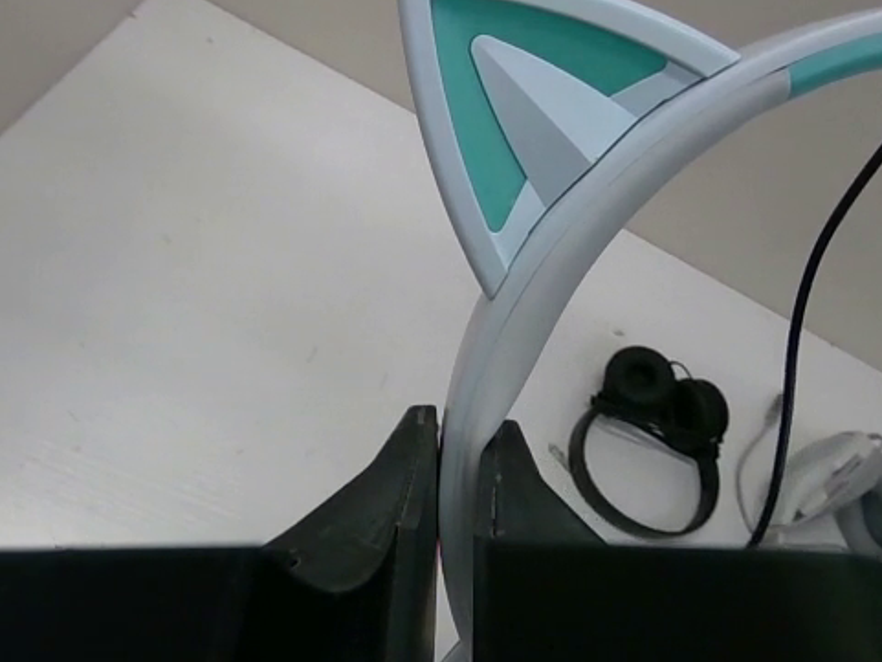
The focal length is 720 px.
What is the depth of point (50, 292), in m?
0.538
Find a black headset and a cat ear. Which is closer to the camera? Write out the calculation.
Black headset: at (684, 415), depth: about 68.4 cm
Cat ear: at (534, 66), depth: about 11.0 cm
Compare the depths: 11.0 < 68.4
Closer to the camera: cat ear
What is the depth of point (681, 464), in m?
0.705
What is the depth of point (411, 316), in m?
0.660
